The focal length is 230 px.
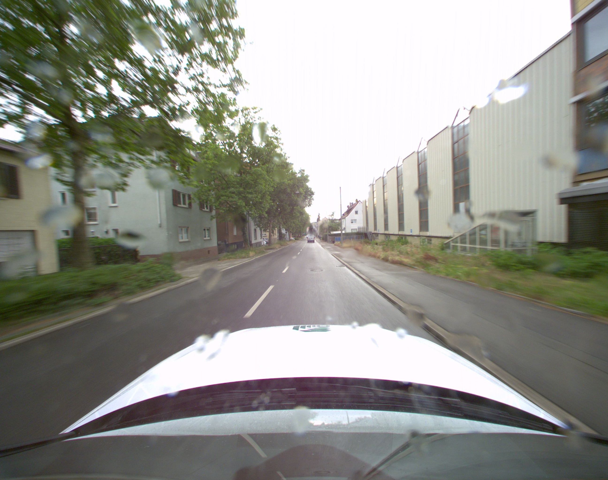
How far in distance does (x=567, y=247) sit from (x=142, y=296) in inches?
635

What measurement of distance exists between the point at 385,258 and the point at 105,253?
58.9 feet

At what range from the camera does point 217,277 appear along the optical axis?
31.9 ft

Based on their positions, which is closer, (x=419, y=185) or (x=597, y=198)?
(x=597, y=198)

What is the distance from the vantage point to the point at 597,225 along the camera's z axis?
28.8 ft

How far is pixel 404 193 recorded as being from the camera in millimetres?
27974

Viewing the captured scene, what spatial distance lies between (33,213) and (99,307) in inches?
351

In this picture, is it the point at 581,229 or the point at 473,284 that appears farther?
the point at 581,229

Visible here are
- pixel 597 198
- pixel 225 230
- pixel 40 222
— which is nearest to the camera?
pixel 597 198

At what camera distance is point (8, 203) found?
9.05 m

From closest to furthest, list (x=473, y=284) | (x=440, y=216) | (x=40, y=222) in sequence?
1. (x=473, y=284)
2. (x=40, y=222)
3. (x=440, y=216)

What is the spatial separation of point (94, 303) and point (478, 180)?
20289 millimetres

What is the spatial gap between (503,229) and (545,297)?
7021 millimetres

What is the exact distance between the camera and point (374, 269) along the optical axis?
9.93 metres

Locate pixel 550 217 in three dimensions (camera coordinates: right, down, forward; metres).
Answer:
(11.67, -0.99, 10.94)

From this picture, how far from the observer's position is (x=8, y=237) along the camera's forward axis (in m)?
9.08

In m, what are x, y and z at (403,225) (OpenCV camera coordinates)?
(12.12, -1.61, 28.88)

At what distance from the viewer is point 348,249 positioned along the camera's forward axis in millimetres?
26092

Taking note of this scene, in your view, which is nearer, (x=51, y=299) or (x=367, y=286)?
(x=51, y=299)

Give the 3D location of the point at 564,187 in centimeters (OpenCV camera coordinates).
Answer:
(1146, -225, 1019)

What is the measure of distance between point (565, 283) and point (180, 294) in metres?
10.0

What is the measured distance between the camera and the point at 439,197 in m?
20.3

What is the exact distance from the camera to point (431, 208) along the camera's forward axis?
21.7m
